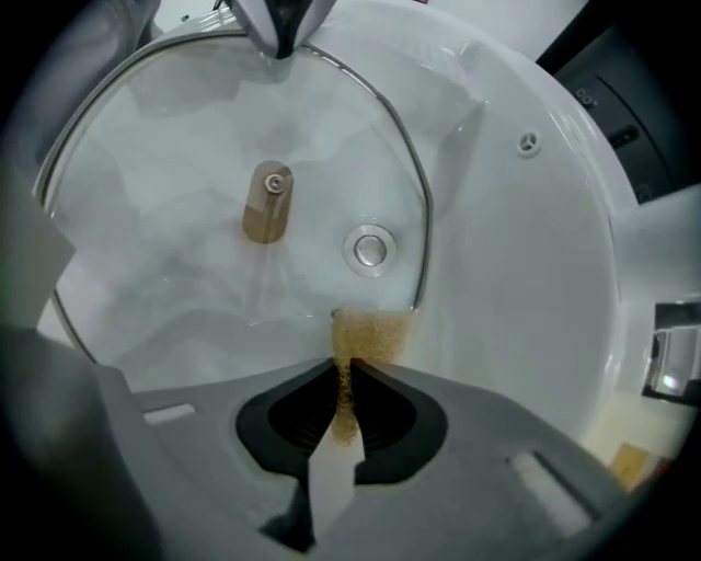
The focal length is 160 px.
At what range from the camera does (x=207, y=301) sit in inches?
5.37

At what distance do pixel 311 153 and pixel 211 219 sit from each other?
133 mm

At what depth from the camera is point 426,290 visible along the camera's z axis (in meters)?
0.162

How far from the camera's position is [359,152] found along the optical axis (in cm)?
16.9

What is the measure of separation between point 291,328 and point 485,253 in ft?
0.603

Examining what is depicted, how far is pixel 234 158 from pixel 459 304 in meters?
0.277

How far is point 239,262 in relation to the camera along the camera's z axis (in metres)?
0.150

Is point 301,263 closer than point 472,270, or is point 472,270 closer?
point 472,270

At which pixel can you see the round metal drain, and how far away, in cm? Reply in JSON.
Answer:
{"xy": [372, 249], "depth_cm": 17.7}

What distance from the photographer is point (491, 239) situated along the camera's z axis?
0.105 m

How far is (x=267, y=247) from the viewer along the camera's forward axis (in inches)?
6.34

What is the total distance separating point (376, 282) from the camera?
17.2cm

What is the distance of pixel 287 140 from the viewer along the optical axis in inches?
6.01

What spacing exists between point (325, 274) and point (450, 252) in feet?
0.420

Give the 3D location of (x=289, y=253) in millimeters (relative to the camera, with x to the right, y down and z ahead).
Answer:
(-61, -23, 165)

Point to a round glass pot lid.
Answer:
[164,252]

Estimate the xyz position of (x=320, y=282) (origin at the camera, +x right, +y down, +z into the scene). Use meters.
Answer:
(-0.029, 0.007, 0.167)

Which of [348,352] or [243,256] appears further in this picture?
[243,256]

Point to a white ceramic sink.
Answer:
(515,273)
